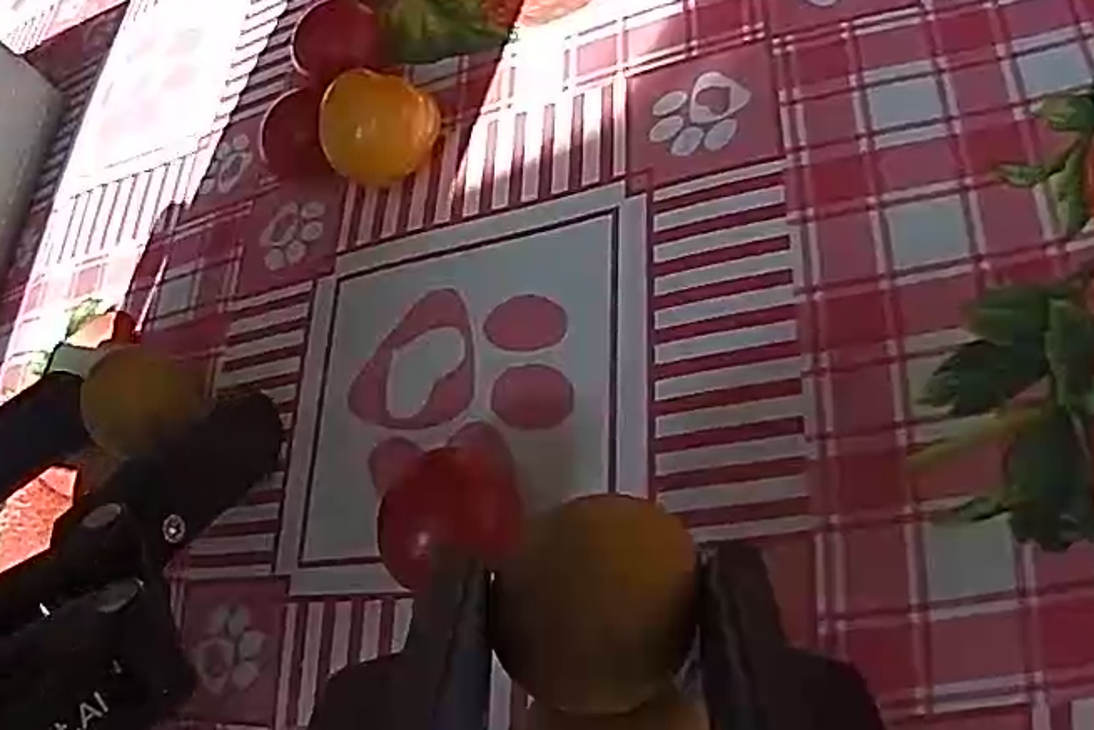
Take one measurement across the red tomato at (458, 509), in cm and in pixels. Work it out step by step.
Physical size ≈ 2.3 cm
Endpoints: (378, 539), (516, 488)
Size in pixels = √((516 - 378)² + (539 - 488)²) = 147 px
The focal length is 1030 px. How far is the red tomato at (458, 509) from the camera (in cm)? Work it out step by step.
Depth = focal length · physical size / size in pixels = 1030 · 2.3 / 147 = 16.1 cm
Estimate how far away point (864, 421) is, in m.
0.146
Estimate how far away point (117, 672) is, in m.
0.126
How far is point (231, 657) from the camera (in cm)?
17.9
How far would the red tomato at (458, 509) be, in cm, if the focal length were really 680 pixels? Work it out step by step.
Depth = focal length · physical size / size in pixels = 680 · 2.3 / 147 = 10.6 cm
